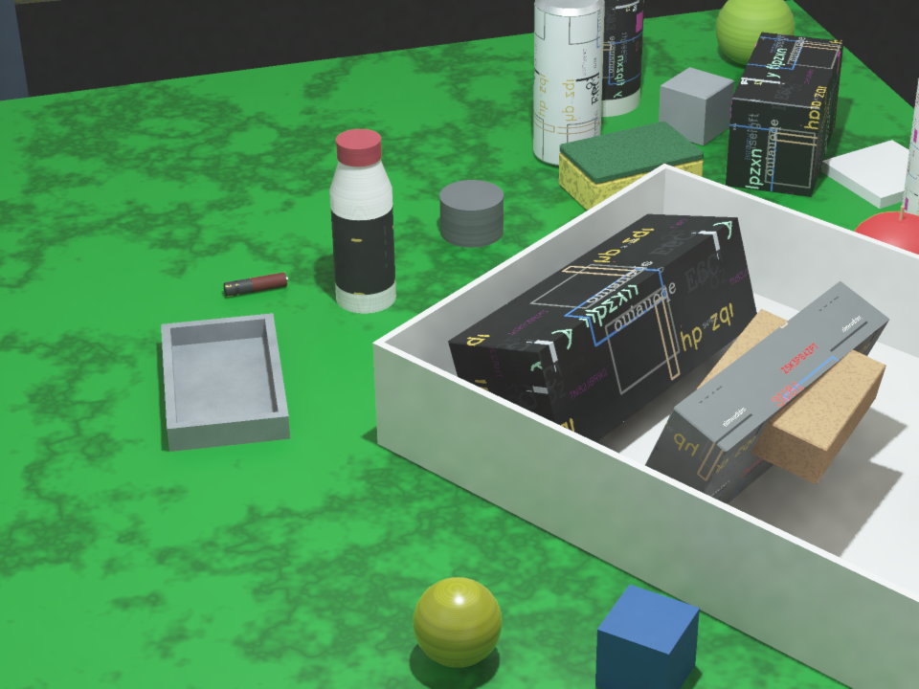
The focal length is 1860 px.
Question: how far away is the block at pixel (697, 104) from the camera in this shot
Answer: 147.6 centimeters.

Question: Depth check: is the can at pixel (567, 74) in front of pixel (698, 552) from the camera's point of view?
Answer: No.

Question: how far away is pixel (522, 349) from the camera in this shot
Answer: 107.9 centimeters.

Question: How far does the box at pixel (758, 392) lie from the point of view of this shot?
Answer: 103.6 centimeters.

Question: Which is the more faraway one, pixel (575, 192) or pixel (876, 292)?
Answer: Pixel (575, 192).

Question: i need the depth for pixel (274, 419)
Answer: 115.4 centimeters.

